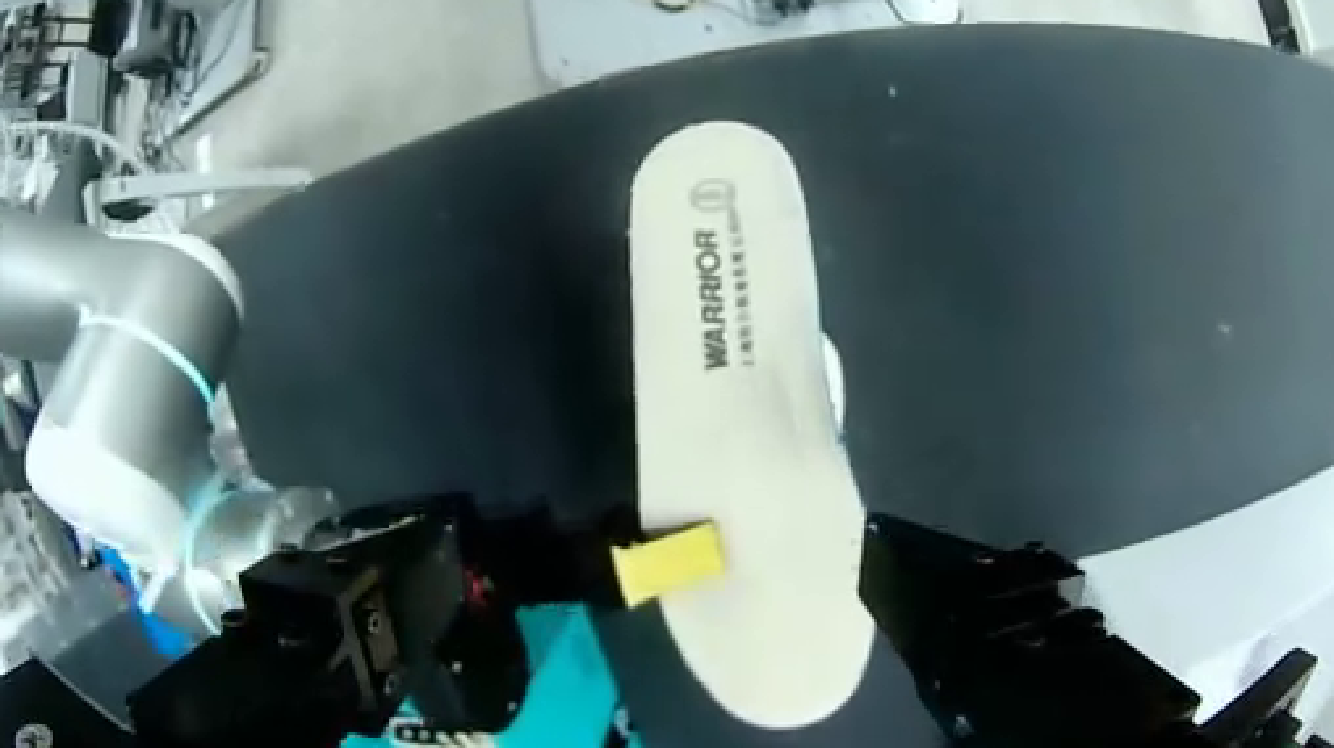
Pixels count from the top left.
Question: What width must the gripper clear to close on the insole @ (747, 368)?
Answer: Around 0.071 metres across.

